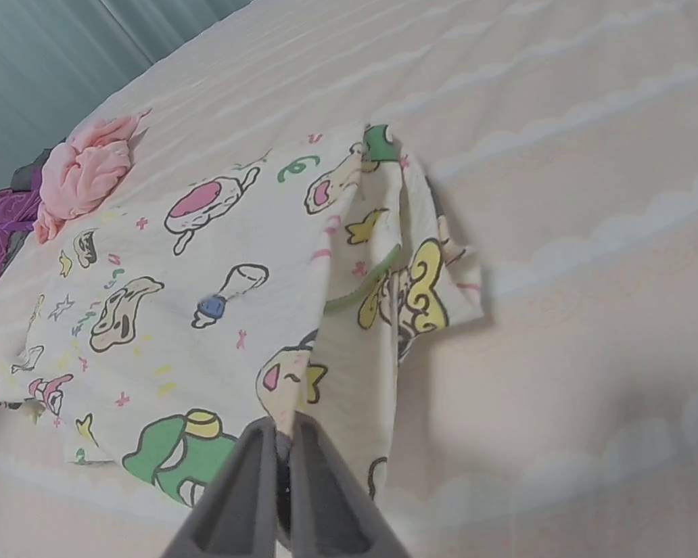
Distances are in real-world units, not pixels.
### How long would a straight line from the point at <145, 492> to the point at <477, 425> be?
About 14.7 centimeters.

### Please tell me the depth of the point at <494, 108> as seen from the camera.
Roughly 19.6 centimeters.

### how far away is the point at <477, 425> from the camera in this shot
The point at <477, 425> sits about 11.0 centimeters away.

### Check the photo: how much farther is the point at <285, 85> than the point at <341, 112>?
Roughly 7.9 centimeters farther from the camera.

### Give an estimate of the distance between the point at <494, 108> and the point at <87, 486>.
Estimated: 32.5 centimeters.

